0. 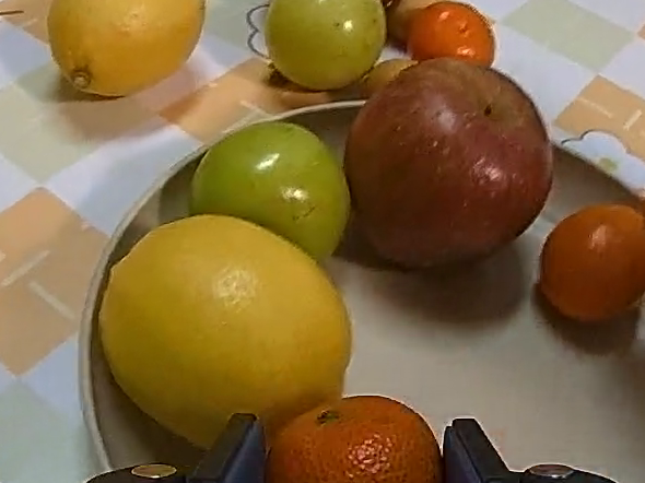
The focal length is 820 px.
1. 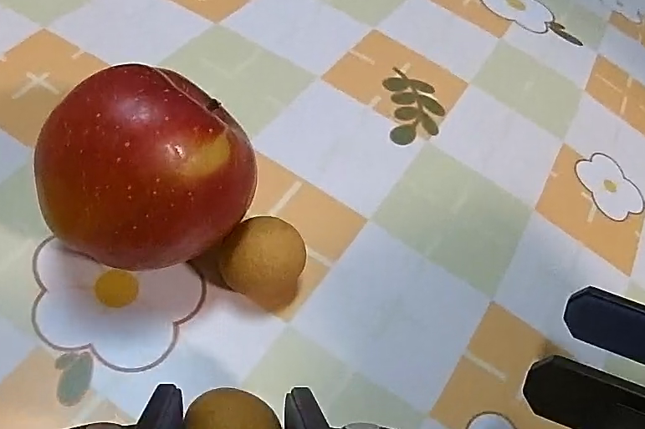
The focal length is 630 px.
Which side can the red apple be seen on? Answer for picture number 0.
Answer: right
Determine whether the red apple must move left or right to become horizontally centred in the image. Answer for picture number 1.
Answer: right
